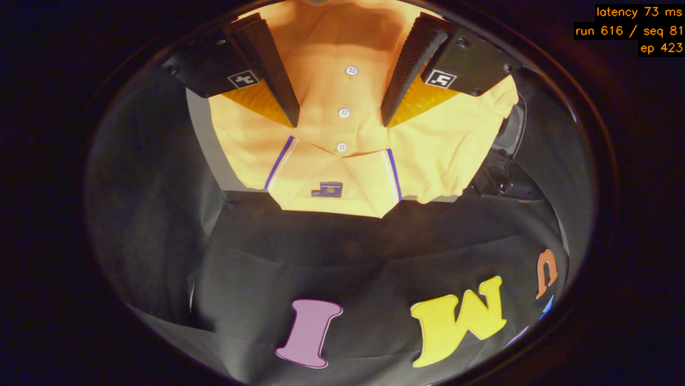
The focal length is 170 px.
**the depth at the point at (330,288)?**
Maybe 0.41 m.

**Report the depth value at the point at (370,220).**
The point at (370,220) sits about 0.60 m away.

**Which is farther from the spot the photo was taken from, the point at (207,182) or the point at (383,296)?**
Probably the point at (207,182).

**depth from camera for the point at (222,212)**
Around 0.50 m.

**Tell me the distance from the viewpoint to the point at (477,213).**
It's 0.56 m away.

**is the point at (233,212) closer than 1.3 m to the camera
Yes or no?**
yes

